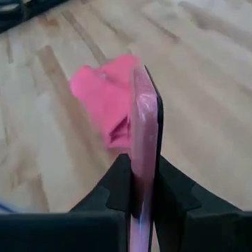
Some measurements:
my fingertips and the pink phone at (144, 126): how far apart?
It's 43 millimetres.
